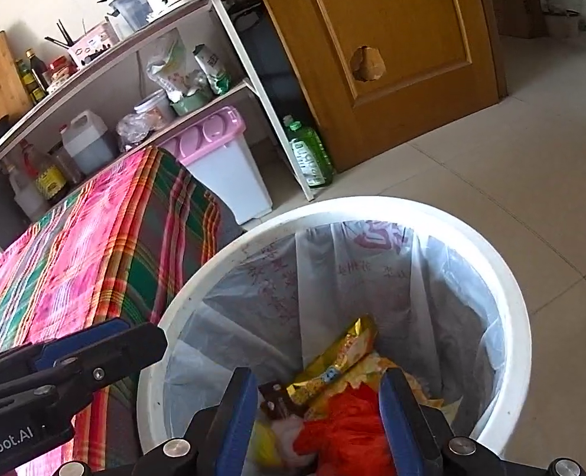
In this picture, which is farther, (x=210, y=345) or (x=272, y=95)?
(x=272, y=95)

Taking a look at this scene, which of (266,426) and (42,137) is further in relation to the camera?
(42,137)

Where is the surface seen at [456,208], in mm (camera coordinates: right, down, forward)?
(438, -90, 912)

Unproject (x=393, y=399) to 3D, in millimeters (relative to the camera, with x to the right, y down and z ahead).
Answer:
(28, 45, 92)

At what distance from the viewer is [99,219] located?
372 mm

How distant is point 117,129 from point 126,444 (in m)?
1.258

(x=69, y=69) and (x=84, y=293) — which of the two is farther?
(x=69, y=69)

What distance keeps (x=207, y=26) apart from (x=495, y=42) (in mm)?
1085

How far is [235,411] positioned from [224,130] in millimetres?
1065

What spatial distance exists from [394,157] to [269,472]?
44.36 inches

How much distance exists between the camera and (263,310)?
1.014 ft

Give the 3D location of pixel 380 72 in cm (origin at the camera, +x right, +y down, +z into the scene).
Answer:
(27.4, -55.2, 109.0)

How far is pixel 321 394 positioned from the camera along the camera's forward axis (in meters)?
0.303

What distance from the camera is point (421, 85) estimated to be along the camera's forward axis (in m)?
1.143

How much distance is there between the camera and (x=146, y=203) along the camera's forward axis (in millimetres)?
384

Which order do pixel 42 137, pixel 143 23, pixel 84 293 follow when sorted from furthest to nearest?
pixel 42 137, pixel 143 23, pixel 84 293

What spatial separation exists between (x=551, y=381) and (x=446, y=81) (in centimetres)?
107.2

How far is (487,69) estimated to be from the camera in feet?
3.813

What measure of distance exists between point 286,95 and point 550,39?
2118 mm

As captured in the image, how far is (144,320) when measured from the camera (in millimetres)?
264

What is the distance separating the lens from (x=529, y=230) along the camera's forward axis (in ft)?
2.473

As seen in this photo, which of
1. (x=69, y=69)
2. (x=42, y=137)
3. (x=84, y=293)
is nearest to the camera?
(x=84, y=293)

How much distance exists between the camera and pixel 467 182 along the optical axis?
973 millimetres
